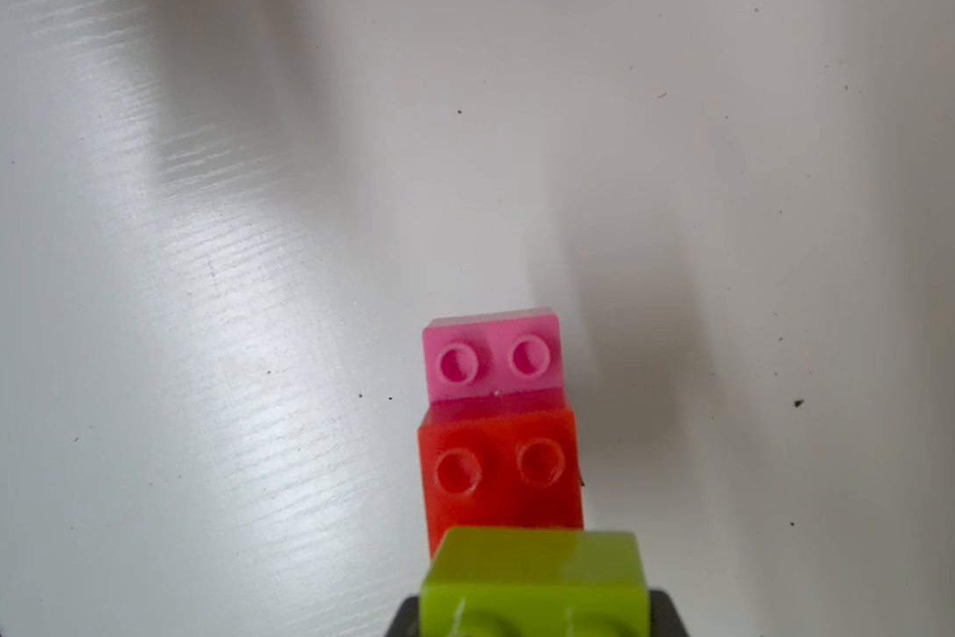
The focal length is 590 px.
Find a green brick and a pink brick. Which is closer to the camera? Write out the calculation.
Green brick: at (532, 601), depth ≈ 7.7 cm
Pink brick: at (485, 353), depth ≈ 11.5 cm
Compare the depths: 7.7 < 11.5
Closer: green brick
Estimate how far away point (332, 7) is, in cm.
21.8
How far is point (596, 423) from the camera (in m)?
0.24
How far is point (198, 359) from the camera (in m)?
0.23
